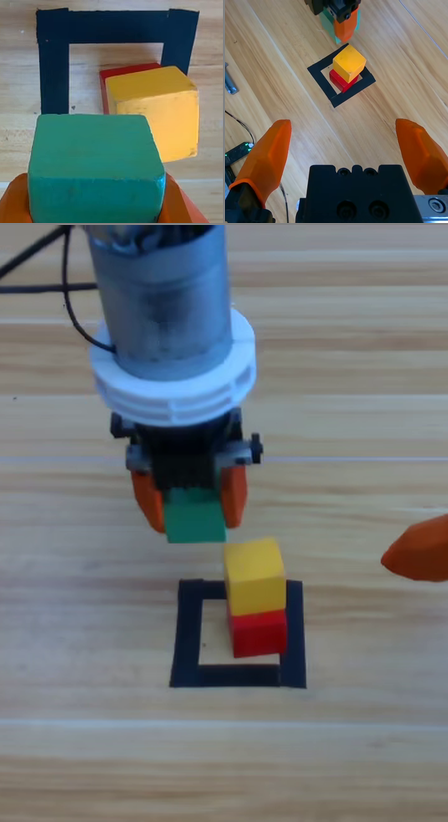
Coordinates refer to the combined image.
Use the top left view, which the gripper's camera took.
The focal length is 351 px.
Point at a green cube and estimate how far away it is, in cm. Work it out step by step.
Location: (91, 188)
Edge pixels: (29, 191), (164, 191)
Size in pixels = 164 − 29 = 135 px
Actual size ≈ 4.2 cm
Distance from the camera = focal length × actual size / size in pixels = 351 × 4.2 / 135 = 10.9 cm
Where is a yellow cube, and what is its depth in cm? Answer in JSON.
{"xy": [156, 111], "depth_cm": 16.9}
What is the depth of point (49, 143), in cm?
11.9
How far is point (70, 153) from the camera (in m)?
0.115
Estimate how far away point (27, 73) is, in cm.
23.6
